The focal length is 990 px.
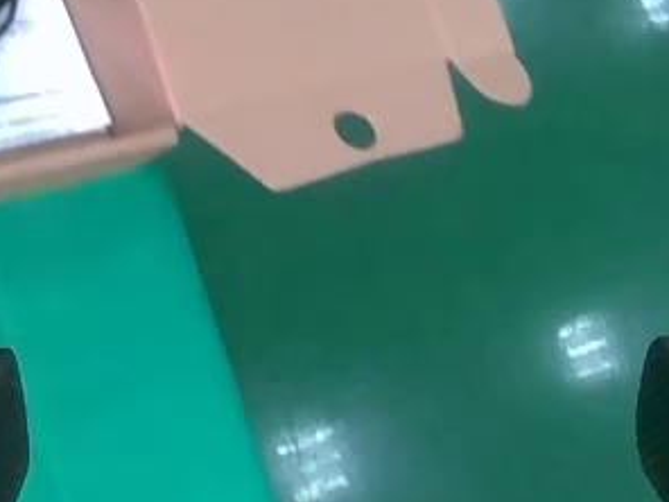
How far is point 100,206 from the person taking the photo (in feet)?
1.500

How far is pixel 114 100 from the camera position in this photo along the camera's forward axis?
1.509 ft

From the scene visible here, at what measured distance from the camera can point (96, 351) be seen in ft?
1.440

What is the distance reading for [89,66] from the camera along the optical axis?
1.517 feet

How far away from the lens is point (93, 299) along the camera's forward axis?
44.4 cm

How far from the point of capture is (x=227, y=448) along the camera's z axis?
0.467m

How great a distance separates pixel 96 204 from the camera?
456 mm

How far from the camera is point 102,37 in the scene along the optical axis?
0.457m
